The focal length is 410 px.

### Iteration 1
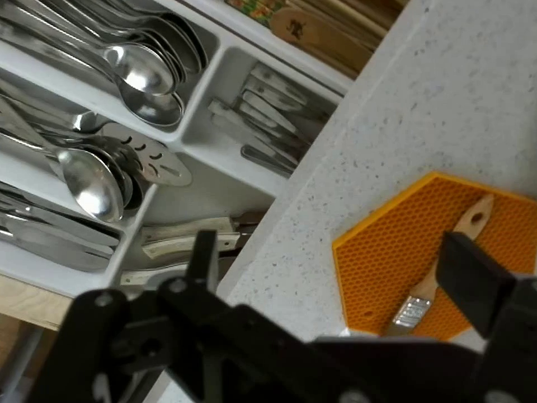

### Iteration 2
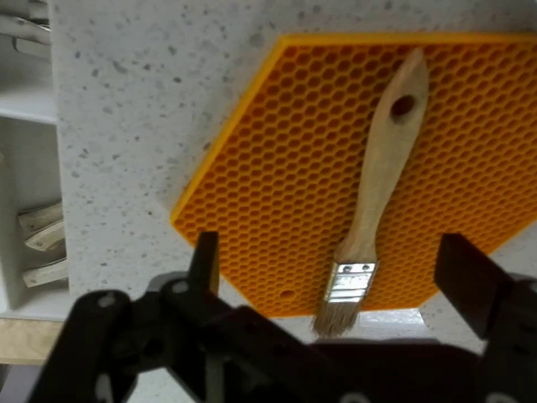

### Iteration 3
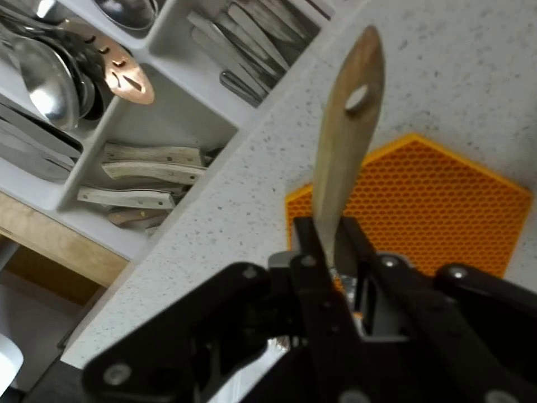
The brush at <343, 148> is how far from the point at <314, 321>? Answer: ~7.4 centimetres.
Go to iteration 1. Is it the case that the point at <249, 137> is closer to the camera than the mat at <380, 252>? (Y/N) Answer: N.
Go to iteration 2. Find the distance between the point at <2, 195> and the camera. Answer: ~34.0 centimetres.
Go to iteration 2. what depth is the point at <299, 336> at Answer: ~28.0 centimetres.
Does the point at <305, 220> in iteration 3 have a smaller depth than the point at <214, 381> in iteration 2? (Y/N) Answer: N.
